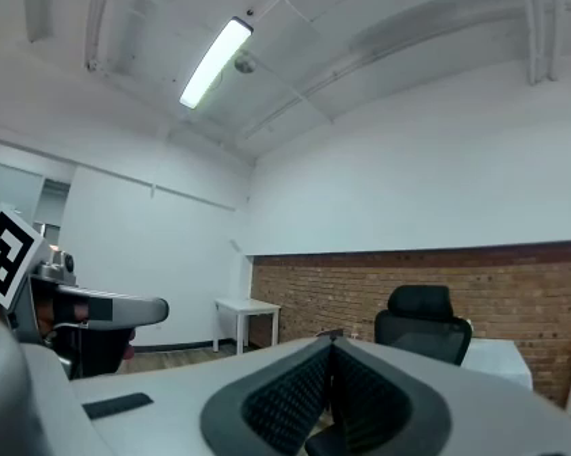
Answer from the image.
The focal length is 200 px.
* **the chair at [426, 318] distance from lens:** 0.77 meters
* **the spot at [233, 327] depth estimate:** 2.92 meters
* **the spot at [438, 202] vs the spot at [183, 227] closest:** the spot at [438, 202]
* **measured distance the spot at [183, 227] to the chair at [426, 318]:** 2.85 meters
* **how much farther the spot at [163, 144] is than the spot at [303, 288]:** 0.35 meters
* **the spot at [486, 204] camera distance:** 0.97 meters
